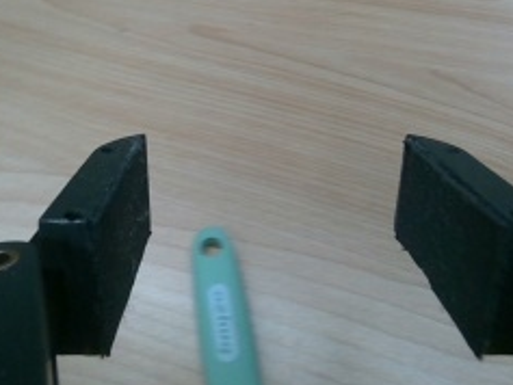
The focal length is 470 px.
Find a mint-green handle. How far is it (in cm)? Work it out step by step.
Pixel: (221, 306)
Edges: (198, 317), (248, 310)
Span in the image = √((248 − 198)² + (317 − 310)²) = 50 px
True span ≈ 1.6 cm
Distance from the camera = focal length × true span ÷ span in the image = 470 × 1.6 ÷ 50 = 15.0 cm
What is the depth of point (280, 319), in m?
0.158
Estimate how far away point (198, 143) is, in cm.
20.0
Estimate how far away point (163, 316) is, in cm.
16.1
